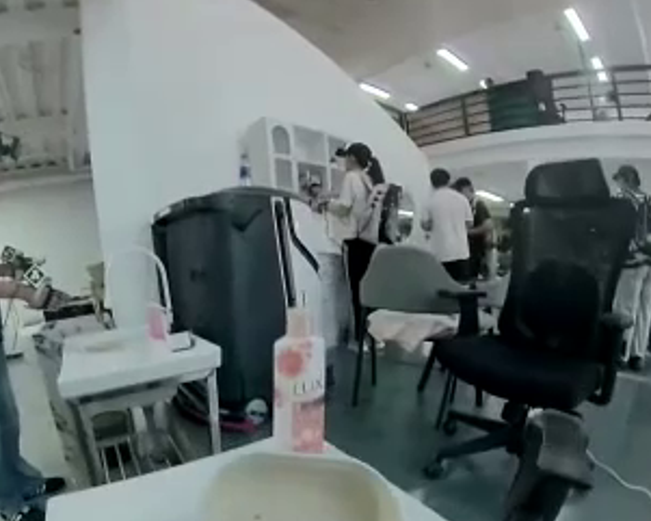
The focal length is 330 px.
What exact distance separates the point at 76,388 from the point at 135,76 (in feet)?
5.387

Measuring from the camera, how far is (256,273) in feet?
4.510

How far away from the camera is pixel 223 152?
2.587 m

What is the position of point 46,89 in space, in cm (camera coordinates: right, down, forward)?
(-220.3, -175.3, 226.9)

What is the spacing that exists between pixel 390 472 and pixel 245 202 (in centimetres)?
117.8

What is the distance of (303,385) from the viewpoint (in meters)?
0.361

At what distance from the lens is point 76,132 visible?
110.43 inches

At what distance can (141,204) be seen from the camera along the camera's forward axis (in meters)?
1.511

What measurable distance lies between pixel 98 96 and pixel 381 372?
7.410ft

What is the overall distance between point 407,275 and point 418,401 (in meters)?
0.763

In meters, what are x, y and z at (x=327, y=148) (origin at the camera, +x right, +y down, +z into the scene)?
(0.046, -0.994, 3.122)

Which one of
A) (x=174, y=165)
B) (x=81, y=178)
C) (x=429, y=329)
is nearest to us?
(x=429, y=329)

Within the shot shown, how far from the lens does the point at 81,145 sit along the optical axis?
308.8 cm

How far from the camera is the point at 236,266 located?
4.322ft

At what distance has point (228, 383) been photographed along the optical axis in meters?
1.300

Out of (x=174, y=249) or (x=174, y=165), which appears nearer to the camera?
(x=174, y=249)

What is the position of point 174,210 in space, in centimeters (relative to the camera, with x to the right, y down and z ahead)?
(-61.6, -24.1, 133.9)

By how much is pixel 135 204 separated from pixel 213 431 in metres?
1.198

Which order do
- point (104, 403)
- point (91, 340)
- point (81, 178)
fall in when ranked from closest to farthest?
point (104, 403), point (91, 340), point (81, 178)

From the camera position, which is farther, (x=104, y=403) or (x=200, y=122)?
(x=200, y=122)

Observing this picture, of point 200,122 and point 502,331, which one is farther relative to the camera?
point 200,122

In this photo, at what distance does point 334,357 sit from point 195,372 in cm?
166.7

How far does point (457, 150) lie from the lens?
5.829 metres
